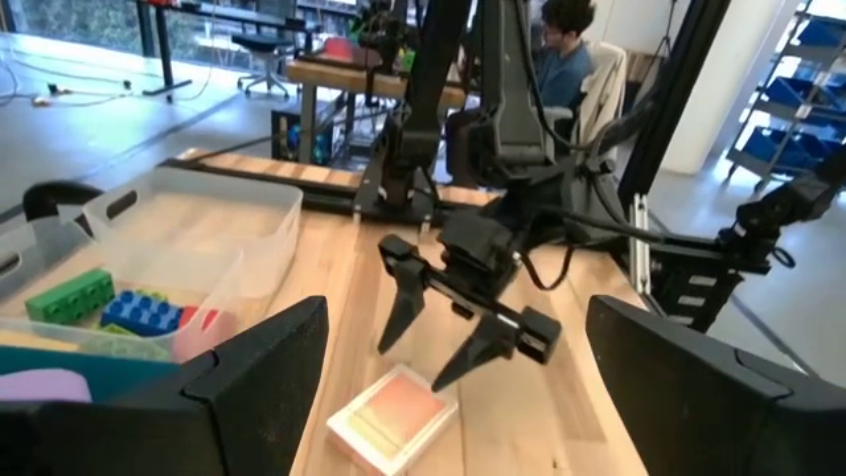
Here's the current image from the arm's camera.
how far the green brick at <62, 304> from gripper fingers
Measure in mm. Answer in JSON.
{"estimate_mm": 431}
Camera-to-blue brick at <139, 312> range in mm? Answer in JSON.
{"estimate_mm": 374}
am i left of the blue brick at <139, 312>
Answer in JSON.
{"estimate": false}
